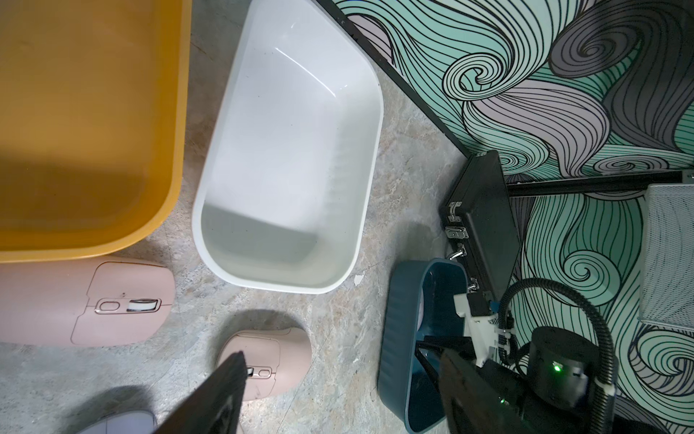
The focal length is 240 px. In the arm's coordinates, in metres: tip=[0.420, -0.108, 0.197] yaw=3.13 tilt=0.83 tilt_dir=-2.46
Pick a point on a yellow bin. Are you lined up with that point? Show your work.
Yellow bin: pixel (95, 58)
Spot straight below the gripper: (220, 280)
Gap right in the image ≈ -0.087 m
Gap up in the image ≈ 0.164 m
Image right, in the arm's axes = (cos(yaw), sin(yaw)) = (cos(3.13), sin(3.13)) = (-1.000, 0.012)
Image up, in the arm's axes = (-sin(yaw), cos(yaw)) = (-0.012, -1.000)
Move = gap right × image right + gap up × image up = -0.087 × (-1.000, 0.012) + 0.164 × (-0.012, -1.000) = (0.085, -0.165) m
New position = tip + move = (0.420, -0.108) + (0.085, -0.165) = (0.505, -0.273) m
Distance to move = √(0.085² + (-0.165)²) = 0.186 m
Lined up (within 0.02 m)? 0.186 ≥ 0.02, so no
